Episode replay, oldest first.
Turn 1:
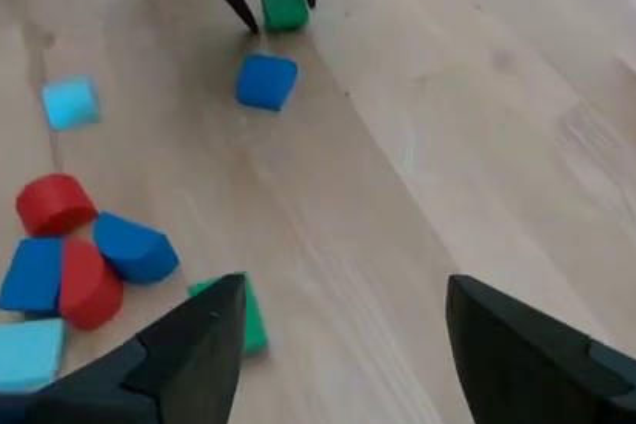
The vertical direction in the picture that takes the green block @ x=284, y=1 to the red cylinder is down.
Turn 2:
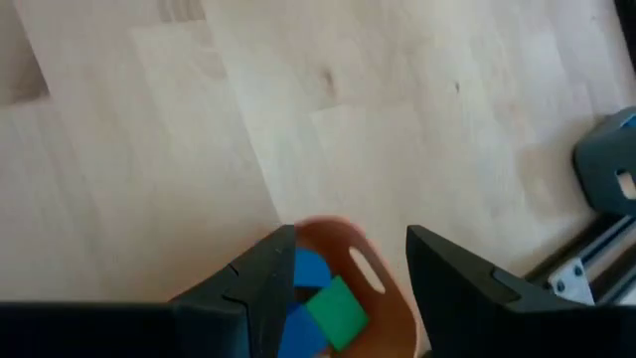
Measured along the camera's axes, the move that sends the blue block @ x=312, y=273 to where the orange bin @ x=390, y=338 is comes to 2 inches right, 2 inches down and 0 inches forward.
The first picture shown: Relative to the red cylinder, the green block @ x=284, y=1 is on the right in the image.
